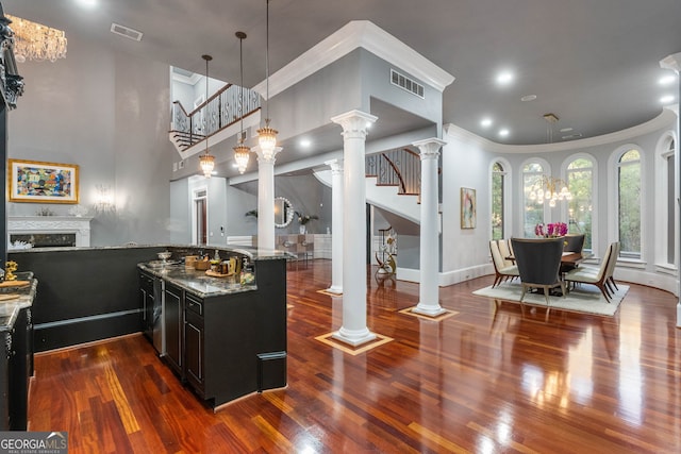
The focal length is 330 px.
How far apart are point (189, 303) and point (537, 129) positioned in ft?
25.1

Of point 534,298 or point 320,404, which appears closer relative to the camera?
point 320,404

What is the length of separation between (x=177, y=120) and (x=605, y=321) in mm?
10839

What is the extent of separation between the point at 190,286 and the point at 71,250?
6.84ft

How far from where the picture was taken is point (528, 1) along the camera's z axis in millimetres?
2990

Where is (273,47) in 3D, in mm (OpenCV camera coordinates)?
(-753, -2035, 3693)

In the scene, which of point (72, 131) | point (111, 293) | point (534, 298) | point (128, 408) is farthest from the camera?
point (72, 131)

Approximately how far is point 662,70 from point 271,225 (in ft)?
19.4

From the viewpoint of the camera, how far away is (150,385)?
2.76m

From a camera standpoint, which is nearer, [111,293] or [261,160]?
[111,293]

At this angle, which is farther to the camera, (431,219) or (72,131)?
(72,131)

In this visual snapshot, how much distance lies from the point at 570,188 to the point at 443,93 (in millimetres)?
5569

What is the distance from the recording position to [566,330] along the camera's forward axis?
419cm

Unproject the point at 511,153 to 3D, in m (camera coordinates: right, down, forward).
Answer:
(4.62, -1.98, 8.82)

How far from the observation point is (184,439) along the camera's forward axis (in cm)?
205

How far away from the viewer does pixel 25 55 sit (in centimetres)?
354

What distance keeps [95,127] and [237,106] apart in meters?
3.04

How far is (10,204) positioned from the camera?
252 inches

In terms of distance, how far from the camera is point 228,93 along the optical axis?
26.6 feet

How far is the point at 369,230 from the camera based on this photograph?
1095cm

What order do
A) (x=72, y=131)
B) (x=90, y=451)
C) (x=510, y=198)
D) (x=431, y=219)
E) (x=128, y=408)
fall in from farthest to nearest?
(x=510, y=198) → (x=72, y=131) → (x=431, y=219) → (x=128, y=408) → (x=90, y=451)

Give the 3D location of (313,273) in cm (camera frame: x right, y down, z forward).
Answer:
(-73, 126, 875)

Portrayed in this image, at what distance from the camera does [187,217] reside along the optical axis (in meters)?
10.6
